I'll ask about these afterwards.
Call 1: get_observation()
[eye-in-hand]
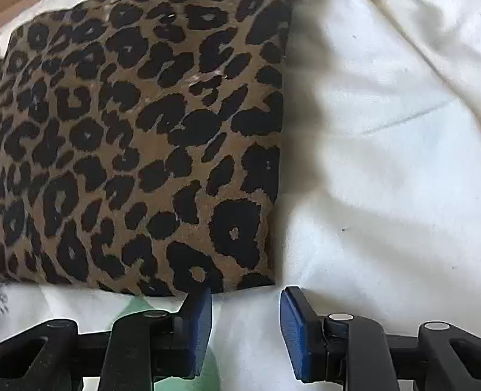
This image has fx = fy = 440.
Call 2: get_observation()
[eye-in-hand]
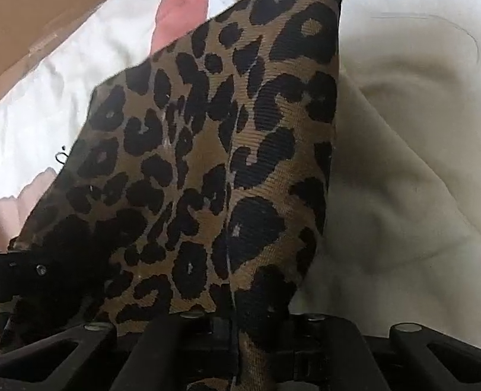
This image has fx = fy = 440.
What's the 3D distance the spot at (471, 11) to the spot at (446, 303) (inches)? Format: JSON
{"estimate_in": 5}

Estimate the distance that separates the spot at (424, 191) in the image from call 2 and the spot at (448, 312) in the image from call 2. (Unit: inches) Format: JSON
{"estimate_in": 2}

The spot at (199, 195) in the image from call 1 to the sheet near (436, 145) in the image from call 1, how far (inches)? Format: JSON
{"estimate_in": 4}

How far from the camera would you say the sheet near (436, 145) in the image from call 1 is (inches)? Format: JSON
{"estimate_in": 7}

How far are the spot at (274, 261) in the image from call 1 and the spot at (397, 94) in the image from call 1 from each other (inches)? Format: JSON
{"estimate_in": 4}

